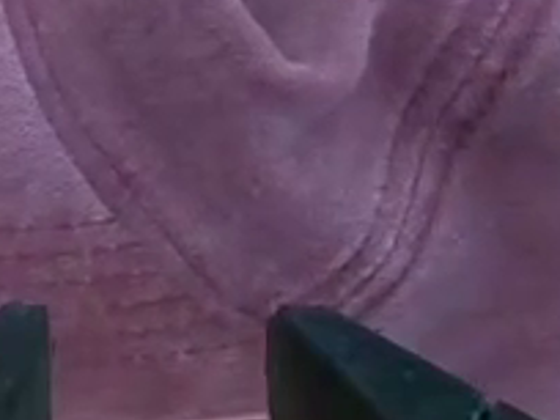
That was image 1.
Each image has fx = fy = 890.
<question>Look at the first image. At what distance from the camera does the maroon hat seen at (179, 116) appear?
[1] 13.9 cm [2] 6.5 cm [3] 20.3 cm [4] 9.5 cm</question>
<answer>1</answer>
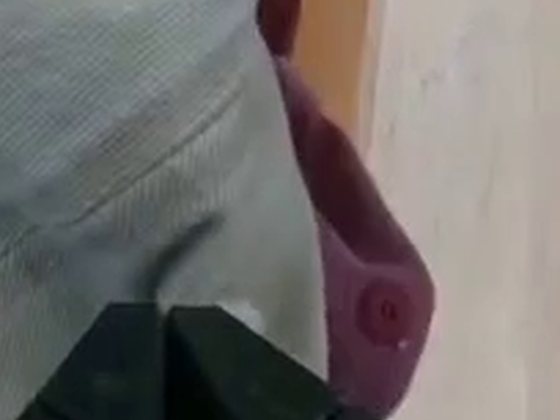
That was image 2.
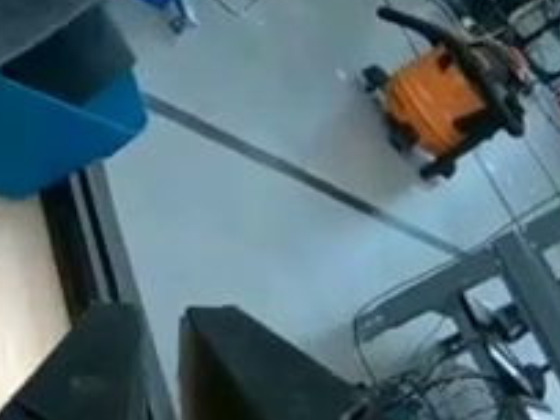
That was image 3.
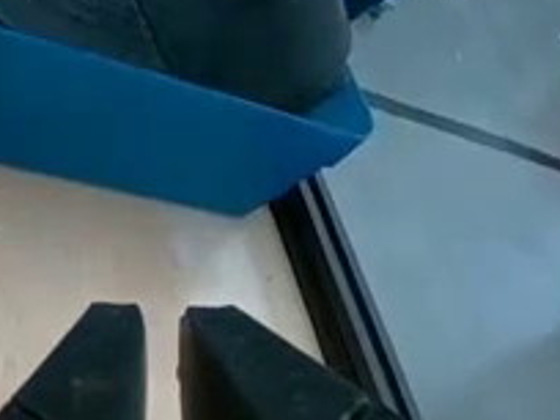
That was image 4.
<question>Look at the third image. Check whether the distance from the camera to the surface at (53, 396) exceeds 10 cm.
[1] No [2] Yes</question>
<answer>1</answer>
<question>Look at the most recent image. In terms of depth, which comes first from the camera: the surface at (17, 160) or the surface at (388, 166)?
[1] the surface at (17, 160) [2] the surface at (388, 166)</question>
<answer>1</answer>
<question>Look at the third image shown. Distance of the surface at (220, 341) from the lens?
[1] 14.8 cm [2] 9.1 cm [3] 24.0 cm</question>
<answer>2</answer>
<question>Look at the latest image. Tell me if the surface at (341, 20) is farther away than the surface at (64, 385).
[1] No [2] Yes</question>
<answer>2</answer>
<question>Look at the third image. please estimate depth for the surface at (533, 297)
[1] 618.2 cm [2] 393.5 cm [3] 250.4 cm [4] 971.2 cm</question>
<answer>3</answer>
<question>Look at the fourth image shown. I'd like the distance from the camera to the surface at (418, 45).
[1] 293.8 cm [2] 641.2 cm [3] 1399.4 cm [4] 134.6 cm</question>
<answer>1</answer>
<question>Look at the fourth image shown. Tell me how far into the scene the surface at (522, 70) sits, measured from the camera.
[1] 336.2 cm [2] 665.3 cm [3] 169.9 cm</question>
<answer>1</answer>
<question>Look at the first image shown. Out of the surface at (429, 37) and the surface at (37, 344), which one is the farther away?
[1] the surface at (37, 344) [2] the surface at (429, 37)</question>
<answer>2</answer>
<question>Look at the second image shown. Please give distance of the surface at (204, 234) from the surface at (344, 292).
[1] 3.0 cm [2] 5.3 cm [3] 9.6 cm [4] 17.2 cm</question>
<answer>1</answer>
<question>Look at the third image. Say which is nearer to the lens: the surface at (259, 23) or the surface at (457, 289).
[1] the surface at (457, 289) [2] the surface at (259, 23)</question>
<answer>1</answer>
